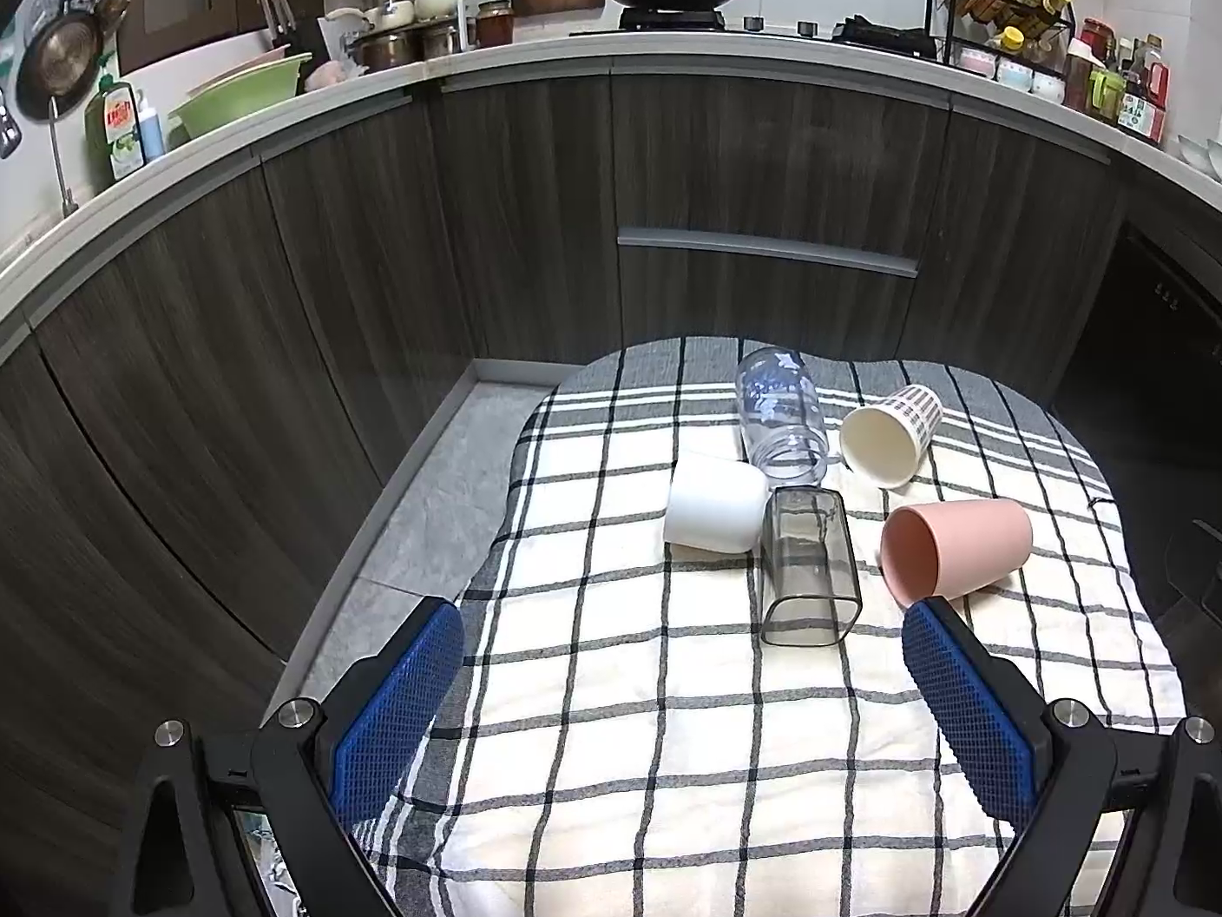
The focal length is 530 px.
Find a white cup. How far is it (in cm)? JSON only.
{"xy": [716, 503], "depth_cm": 34.8}
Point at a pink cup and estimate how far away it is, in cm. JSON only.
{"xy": [959, 546], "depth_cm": 31.1}
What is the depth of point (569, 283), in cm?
107.2
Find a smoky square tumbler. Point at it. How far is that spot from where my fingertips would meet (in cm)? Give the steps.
Where the fingertips would meet: at (682, 585), depth: about 13.1 cm
Smoky square tumbler: at (809, 564), depth: about 31.2 cm
Forward = object depth - fingertip depth = 31.2 - 13.1 = 18.1 cm
Right of the fingertips: about 7.7 cm
Down from the fingertips: about 3.6 cm
Total distance = sqrt(forward^2 + right^2 + down^2) = sqrt(18.1^2 + 7.7^2 + 3.6^2) = 20.0 cm
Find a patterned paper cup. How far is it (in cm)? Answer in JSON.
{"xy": [890, 433], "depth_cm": 40.7}
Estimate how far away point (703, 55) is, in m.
0.716
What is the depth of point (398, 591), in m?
0.872
